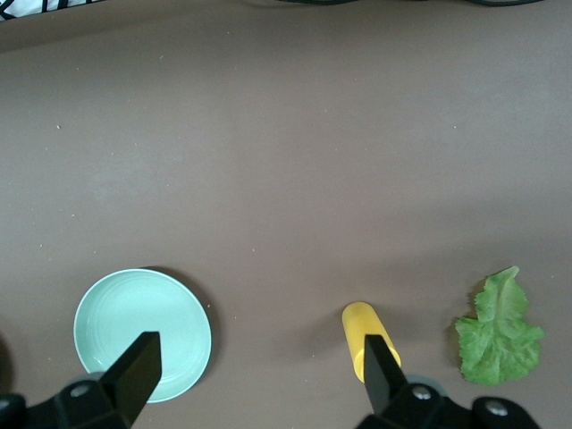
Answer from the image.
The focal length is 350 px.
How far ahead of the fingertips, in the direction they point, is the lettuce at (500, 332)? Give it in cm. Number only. 28.9
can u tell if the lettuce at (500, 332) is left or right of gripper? right
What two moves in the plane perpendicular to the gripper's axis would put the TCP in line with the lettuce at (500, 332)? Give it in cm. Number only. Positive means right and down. 30.4, 13.5
